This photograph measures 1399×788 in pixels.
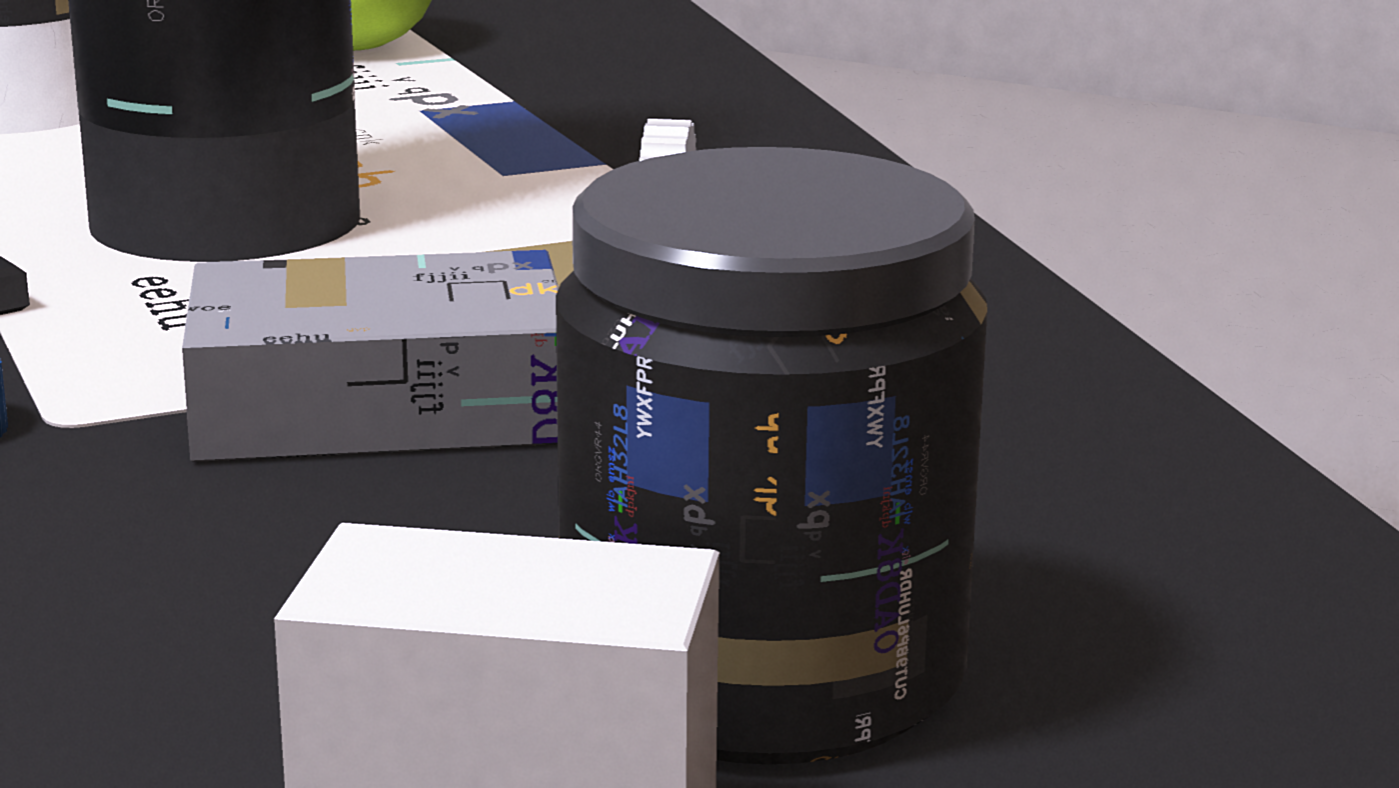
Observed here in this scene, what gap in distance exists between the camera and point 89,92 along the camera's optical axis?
73.3 cm

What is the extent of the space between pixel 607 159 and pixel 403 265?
227mm

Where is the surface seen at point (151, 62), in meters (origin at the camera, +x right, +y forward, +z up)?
(-0.166, 0.715, 0.100)

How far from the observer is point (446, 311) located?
0.602 m

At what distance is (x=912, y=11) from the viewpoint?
4524 millimetres

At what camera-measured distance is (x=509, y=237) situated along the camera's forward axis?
2.504ft

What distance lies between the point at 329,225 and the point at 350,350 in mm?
178

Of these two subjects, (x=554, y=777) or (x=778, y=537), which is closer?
(x=554, y=777)

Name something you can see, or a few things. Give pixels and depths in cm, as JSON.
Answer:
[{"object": "jar", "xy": [785, 424], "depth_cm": 42.5}]

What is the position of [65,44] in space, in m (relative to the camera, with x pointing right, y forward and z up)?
(-0.235, 0.873, 0.129)

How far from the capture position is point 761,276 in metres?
0.418

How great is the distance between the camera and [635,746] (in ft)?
1.295

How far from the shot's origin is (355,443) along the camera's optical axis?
59.4 cm

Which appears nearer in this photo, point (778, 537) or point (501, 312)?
point (778, 537)

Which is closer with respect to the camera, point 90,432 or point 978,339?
point 978,339

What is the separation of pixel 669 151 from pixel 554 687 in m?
0.334

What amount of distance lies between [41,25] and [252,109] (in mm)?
183

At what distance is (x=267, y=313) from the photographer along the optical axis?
0.599 metres
